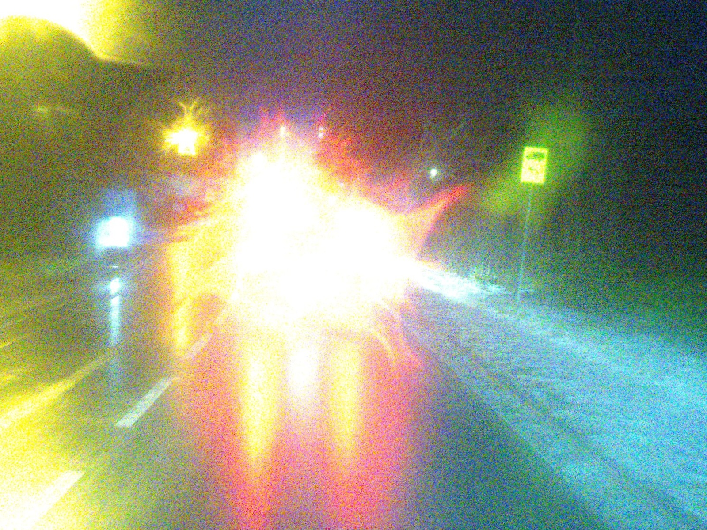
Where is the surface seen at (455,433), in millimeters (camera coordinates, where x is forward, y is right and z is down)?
(11713, 791, 1295)

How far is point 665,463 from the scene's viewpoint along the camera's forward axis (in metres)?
9.56

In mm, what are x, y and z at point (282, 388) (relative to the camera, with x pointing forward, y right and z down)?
(22494, -1053, 1819)

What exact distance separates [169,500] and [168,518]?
1.48ft

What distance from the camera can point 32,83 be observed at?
143 feet

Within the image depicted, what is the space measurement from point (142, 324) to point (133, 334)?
0.55 m

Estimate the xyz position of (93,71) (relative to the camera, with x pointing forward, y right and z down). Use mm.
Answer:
(55483, -9536, -7041)

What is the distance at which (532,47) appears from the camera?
26.3 metres

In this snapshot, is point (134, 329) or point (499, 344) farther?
point (134, 329)

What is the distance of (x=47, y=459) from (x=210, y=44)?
4706cm

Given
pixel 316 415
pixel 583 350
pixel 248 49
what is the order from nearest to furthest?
pixel 583 350, pixel 316 415, pixel 248 49

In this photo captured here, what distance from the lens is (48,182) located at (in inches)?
1798

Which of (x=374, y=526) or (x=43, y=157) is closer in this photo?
(x=374, y=526)

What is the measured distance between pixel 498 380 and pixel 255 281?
7.67 metres

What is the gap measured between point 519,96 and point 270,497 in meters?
18.4

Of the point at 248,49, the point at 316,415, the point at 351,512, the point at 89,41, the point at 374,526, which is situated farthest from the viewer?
the point at 248,49

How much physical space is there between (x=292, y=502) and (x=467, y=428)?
3433 millimetres

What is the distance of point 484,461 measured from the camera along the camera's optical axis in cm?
1026

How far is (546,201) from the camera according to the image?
86.7 feet

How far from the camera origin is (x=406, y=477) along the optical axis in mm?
9663

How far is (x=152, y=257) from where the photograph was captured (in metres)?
58.8

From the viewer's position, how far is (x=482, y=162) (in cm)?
2649

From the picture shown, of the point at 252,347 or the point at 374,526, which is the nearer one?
the point at 374,526
